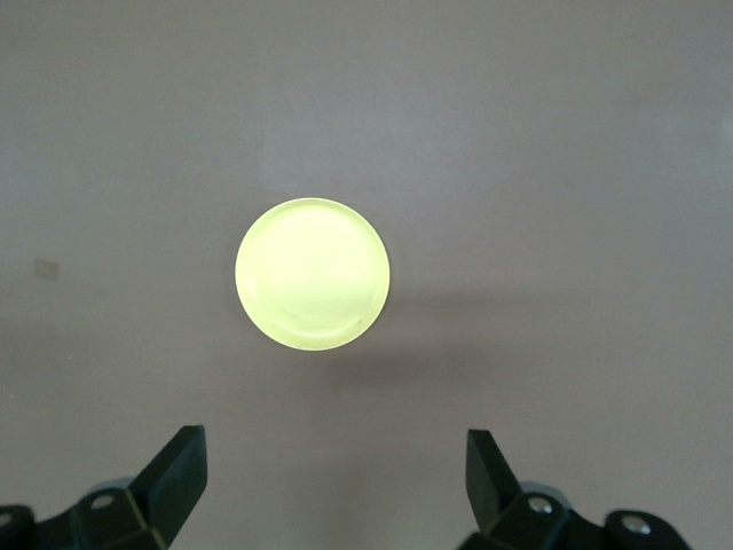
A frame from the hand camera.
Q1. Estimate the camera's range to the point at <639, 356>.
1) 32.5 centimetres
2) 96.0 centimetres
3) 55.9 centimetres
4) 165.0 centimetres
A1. 3

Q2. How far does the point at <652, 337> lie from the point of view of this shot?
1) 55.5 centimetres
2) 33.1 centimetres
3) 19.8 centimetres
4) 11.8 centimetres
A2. 1

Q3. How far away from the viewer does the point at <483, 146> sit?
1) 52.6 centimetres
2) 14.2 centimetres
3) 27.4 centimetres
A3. 1

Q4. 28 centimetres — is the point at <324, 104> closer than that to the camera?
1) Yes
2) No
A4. 2

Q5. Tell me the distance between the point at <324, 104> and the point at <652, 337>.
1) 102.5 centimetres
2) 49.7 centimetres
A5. 2

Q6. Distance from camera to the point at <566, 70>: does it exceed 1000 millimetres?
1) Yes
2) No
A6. 2

